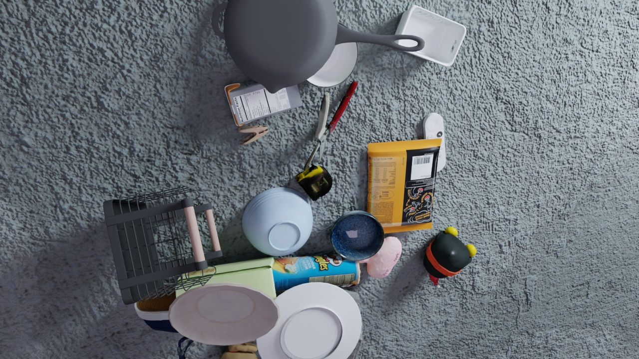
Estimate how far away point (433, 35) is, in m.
0.84
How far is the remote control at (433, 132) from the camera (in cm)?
99.1
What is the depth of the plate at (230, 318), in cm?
80.0
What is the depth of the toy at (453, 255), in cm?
108.3
